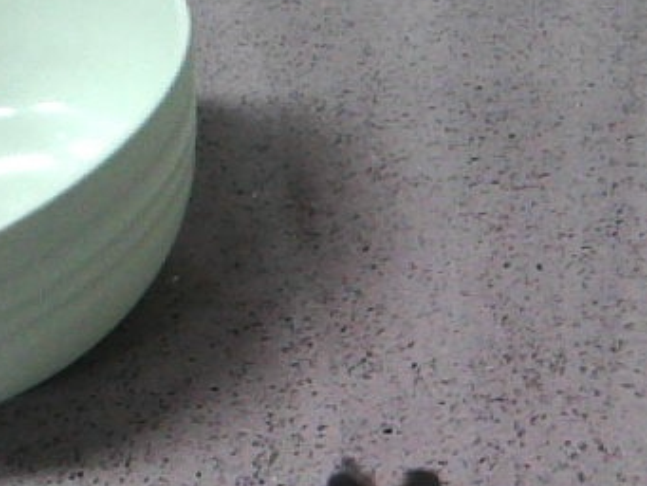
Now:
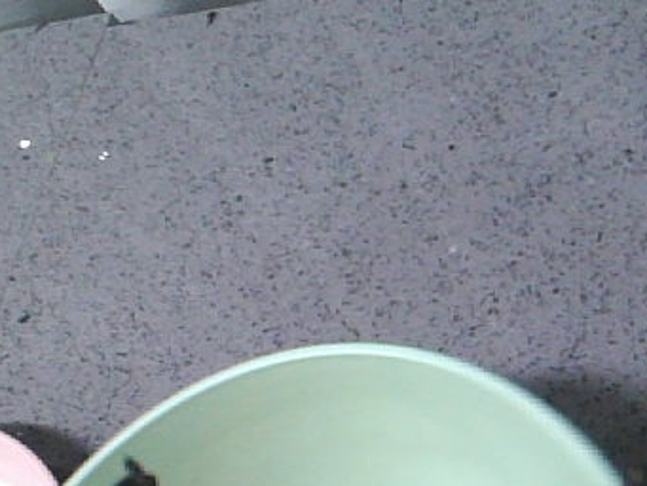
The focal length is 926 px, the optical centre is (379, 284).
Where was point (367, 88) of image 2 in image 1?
out of view
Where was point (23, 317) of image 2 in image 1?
out of view
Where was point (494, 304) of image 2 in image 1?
hidden
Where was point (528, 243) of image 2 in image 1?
hidden
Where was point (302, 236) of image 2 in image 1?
out of view
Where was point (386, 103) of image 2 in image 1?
out of view
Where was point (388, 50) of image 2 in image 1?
out of view
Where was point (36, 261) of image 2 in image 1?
out of view
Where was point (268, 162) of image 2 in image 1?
out of view
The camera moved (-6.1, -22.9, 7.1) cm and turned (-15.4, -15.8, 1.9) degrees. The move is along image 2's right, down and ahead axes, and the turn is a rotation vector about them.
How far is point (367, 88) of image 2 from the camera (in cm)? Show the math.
In image 1: out of view, so can't triangulate
Depth ≈ 44.1 cm
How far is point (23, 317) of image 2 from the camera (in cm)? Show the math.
In image 1: out of view, so can't triangulate
Depth ≈ 43.8 cm
